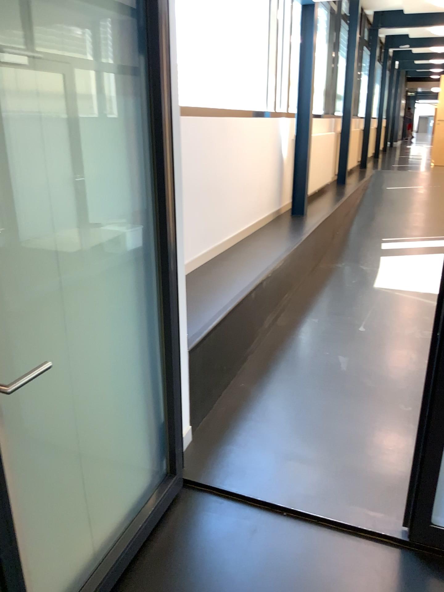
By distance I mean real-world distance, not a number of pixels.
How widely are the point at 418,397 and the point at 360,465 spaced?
758 mm

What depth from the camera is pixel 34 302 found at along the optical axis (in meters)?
1.34

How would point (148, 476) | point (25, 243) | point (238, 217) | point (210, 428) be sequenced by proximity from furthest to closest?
point (238, 217)
point (210, 428)
point (148, 476)
point (25, 243)

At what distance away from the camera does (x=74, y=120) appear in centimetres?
140

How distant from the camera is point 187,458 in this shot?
232cm

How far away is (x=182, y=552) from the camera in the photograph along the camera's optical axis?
1.87 m

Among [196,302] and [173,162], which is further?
[196,302]

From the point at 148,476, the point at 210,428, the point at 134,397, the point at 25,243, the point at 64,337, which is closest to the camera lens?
the point at 25,243

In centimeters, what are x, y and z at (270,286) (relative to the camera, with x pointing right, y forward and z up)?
(38, 383, 2)

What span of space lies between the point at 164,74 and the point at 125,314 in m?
0.84

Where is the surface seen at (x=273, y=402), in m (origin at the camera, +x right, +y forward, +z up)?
(0.29, 2.80, -0.64)

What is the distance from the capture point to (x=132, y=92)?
1.60 metres

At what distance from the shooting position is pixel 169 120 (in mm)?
1726

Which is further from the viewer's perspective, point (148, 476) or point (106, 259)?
point (148, 476)

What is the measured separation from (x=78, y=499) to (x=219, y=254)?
8.63 feet

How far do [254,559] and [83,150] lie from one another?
5.12 feet

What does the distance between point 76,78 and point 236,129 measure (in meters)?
2.92

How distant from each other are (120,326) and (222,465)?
3.07ft

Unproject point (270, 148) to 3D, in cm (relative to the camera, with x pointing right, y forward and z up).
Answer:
(50, 498, 143)

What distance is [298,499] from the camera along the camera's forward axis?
2.09 m

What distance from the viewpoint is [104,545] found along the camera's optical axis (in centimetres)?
180

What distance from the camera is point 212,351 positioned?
2705mm

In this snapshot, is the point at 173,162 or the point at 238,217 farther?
the point at 238,217
